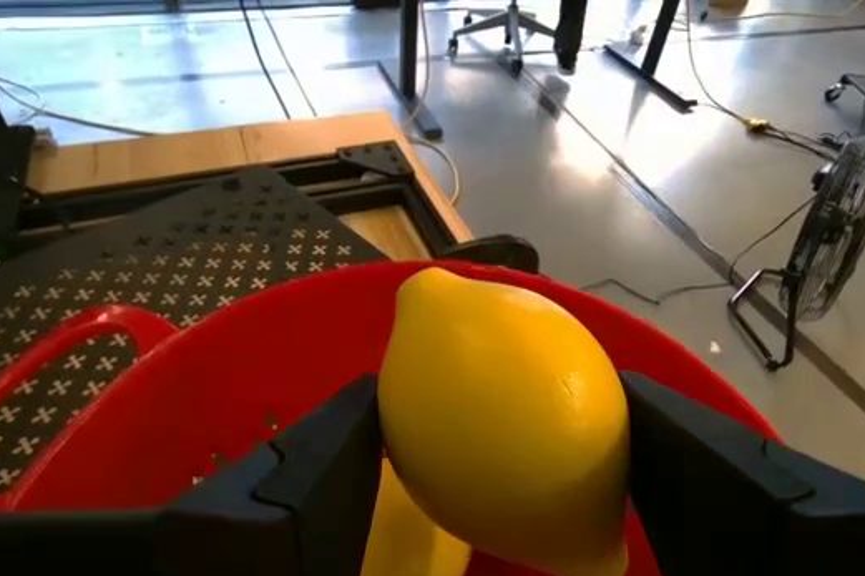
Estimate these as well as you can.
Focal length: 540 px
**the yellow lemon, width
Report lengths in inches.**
1.6 in.

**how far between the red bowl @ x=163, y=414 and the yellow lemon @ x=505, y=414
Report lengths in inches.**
3.2 in.

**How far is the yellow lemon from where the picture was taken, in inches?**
3.2 in.

